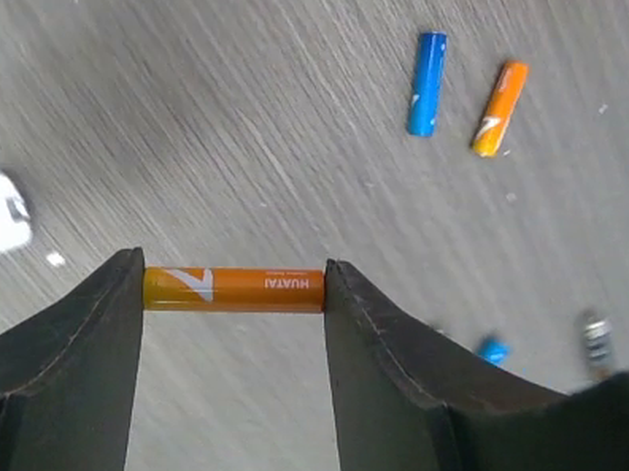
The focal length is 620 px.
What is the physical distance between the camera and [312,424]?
0.962ft

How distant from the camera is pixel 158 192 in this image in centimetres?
23.5

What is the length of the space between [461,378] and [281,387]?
0.695 ft

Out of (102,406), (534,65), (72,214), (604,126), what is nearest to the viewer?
(102,406)

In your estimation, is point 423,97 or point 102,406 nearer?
point 102,406

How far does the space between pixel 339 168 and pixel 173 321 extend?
0.305 feet

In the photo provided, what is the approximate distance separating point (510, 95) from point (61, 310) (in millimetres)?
229

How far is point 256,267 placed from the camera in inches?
10.24

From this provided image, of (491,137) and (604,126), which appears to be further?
(604,126)

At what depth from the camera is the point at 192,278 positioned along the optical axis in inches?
5.63

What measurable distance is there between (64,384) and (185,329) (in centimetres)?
17.9

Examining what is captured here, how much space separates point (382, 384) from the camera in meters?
0.09

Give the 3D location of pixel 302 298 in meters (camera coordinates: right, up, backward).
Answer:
(-0.003, -0.014, -0.146)

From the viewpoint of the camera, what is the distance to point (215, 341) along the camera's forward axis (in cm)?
26.2

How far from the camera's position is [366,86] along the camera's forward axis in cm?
25.8

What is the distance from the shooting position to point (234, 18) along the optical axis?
8.99 inches

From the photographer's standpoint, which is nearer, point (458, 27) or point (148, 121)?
point (148, 121)

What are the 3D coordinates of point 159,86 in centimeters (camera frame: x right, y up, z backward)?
(-5.8, 5.6, -22.4)

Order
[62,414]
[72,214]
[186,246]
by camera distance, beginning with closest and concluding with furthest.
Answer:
[62,414] → [72,214] → [186,246]

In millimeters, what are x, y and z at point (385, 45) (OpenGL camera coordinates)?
(29, 79, -256)

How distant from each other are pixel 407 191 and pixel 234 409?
12.2 cm

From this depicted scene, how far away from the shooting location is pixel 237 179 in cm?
24.7

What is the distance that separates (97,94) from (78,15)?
0.093 ft
